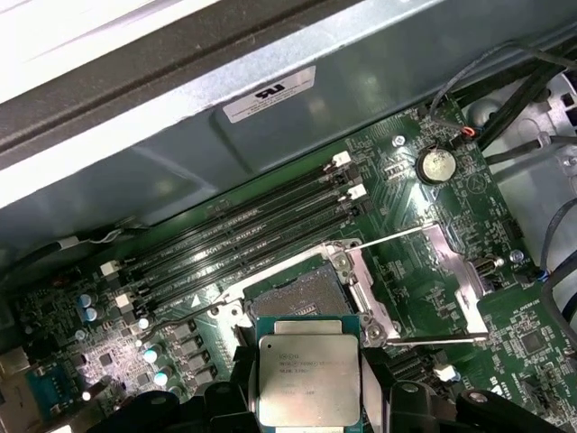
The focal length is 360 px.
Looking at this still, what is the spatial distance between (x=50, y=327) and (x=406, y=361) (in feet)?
0.722

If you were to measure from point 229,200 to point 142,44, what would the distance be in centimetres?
15.2

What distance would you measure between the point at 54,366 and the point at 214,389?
0.531ft

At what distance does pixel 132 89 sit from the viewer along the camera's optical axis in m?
0.071

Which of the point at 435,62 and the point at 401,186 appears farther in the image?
the point at 401,186

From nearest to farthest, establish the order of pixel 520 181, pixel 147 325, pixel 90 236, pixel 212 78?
1. pixel 212 78
2. pixel 90 236
3. pixel 147 325
4. pixel 520 181

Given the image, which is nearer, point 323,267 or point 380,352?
point 380,352

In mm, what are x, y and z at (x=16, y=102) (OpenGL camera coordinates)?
(-54, 24, -70)

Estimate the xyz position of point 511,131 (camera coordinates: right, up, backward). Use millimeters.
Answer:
(150, 61, -238)

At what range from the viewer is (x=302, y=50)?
2.82 inches

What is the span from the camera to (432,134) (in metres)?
0.220

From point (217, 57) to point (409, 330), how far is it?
19.8cm

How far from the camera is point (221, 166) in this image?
0.162 m

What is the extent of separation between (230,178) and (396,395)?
5.23 inches

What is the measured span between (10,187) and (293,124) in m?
0.106

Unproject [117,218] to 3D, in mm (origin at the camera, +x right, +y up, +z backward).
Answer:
(-90, 1, -186)

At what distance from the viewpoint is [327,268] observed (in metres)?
0.216

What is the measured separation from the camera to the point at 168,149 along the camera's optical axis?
0.114 metres

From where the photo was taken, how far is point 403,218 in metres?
0.219

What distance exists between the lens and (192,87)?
0.072 meters

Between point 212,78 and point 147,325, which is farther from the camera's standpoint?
point 147,325

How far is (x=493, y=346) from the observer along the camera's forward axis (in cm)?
21.7

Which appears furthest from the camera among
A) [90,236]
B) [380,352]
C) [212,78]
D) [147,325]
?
[147,325]
